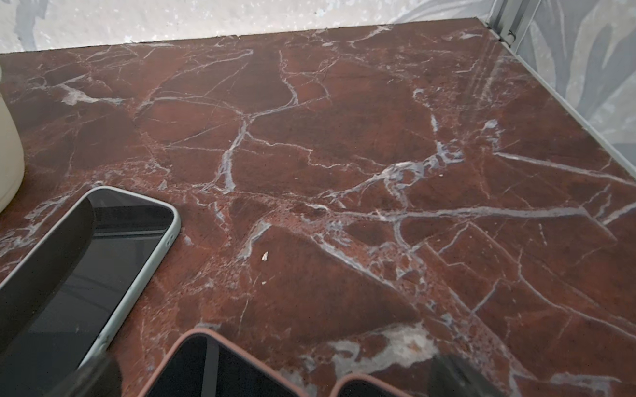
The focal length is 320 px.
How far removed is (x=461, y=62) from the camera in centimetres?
33.6

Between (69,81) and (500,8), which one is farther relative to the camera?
(500,8)

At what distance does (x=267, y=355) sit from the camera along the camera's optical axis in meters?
0.165

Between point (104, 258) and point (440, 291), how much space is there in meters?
0.194

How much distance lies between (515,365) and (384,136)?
0.518 feet

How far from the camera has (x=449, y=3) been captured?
1.377 ft

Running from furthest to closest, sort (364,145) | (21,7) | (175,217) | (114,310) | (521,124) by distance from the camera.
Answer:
1. (21,7)
2. (521,124)
3. (364,145)
4. (175,217)
5. (114,310)

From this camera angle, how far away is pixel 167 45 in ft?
1.142

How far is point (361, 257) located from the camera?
201 millimetres

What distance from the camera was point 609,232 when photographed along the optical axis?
222mm

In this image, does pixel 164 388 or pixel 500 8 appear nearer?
pixel 164 388

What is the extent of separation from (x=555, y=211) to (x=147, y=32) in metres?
0.447

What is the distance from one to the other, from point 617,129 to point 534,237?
0.202 m

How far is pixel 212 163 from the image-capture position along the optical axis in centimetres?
24.2

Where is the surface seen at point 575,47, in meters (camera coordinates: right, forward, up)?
(0.260, 0.369, 0.146)

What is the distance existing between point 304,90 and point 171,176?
5.66 inches

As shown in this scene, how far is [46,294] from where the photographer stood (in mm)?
166

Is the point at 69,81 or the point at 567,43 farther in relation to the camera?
the point at 567,43

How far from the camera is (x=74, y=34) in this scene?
1.209 ft

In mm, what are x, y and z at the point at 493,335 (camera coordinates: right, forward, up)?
(85, 180, -63)

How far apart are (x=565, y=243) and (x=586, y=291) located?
0.027 meters

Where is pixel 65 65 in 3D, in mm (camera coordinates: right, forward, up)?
(-281, 319, 138)

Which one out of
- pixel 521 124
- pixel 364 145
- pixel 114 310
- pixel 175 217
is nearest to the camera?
pixel 114 310
